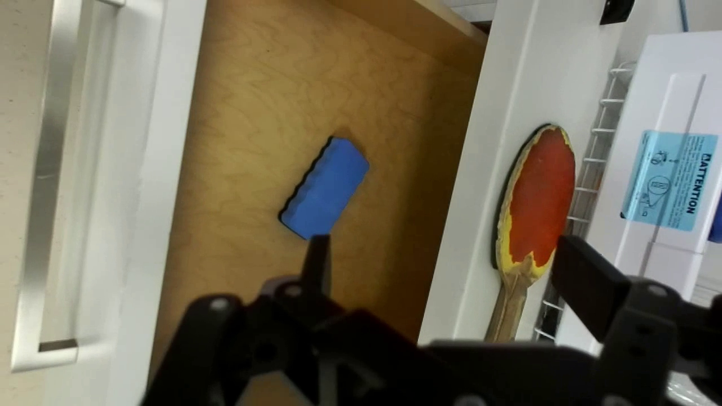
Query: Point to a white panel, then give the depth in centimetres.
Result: (630, 239), 43.2 cm
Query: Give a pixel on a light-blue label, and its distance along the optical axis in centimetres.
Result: (669, 180), 41.6 cm
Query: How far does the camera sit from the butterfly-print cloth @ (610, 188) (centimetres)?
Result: no butterfly-print cloth in view
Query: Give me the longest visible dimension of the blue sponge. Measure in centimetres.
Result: 11.0 cm
